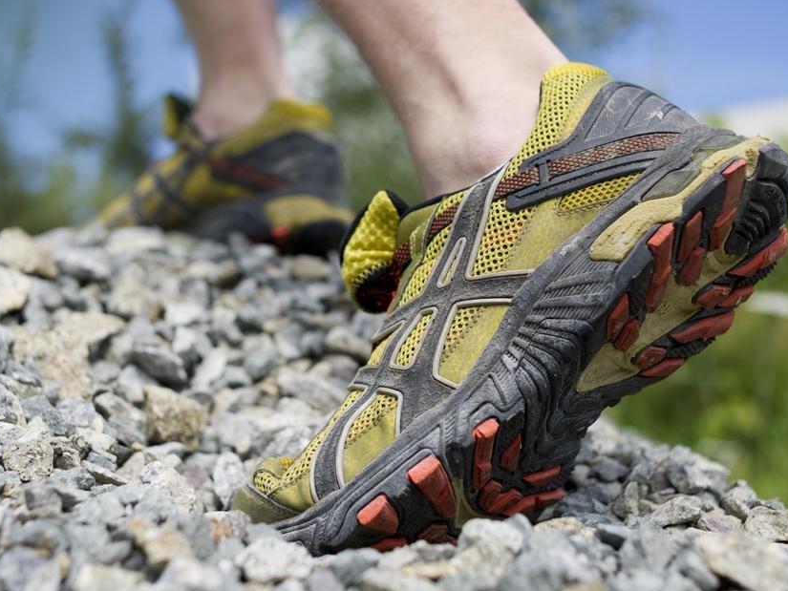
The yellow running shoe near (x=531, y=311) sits 53.4 cm from the camera.
